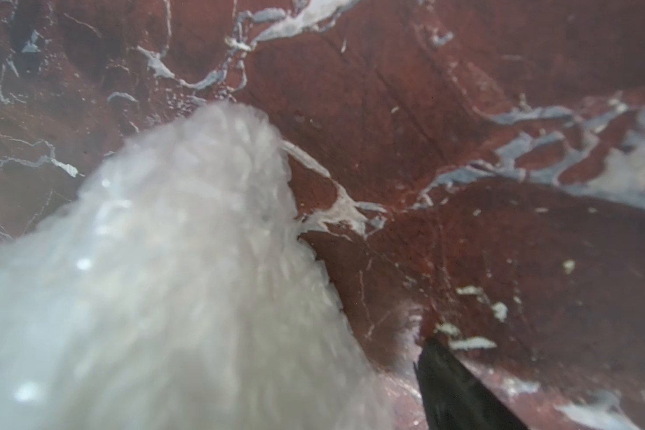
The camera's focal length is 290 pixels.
How far to the side of the end effector does the bubble wrap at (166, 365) lie? Tell me briefly. Something like 0.029 meters to the left.
